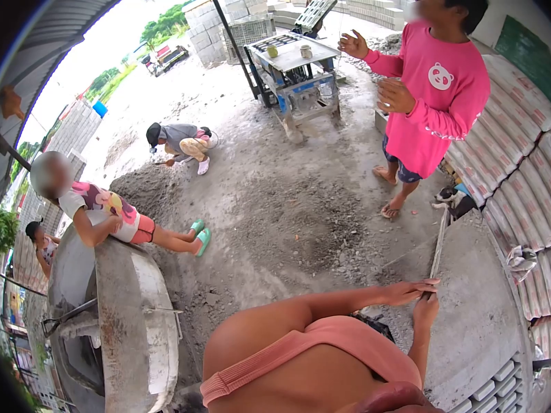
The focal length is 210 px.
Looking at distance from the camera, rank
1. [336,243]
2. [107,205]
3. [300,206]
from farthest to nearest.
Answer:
[300,206], [336,243], [107,205]

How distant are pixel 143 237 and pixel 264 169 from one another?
1.189 m

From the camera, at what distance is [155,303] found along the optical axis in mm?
889

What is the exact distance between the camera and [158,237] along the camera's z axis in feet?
3.982

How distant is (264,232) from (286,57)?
1339 millimetres

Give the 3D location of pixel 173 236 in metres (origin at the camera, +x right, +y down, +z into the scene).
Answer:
(-0.769, 0.215, 1.453)

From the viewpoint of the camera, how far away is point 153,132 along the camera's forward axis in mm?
1689

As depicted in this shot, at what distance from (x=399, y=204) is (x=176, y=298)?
187.6 cm

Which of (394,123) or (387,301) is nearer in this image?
(387,301)

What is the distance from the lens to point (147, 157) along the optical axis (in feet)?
9.377

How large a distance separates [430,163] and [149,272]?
1541 mm

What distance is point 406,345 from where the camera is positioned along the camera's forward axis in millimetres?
419

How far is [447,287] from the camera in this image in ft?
1.484

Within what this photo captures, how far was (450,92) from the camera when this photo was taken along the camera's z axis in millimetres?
401

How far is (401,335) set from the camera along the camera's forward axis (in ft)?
1.442

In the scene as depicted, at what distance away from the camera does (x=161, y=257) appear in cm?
158.4

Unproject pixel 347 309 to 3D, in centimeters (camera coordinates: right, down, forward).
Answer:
(16.5, 24.0, 43.2)

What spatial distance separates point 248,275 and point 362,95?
2.275 meters

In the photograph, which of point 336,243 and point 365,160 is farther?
point 365,160

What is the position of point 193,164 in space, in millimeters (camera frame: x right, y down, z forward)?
(-931, -479, 2254)

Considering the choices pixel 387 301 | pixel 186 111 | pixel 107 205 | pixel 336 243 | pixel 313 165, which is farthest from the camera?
pixel 186 111

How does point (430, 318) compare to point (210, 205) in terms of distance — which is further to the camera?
point (210, 205)

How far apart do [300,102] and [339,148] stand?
0.527 m
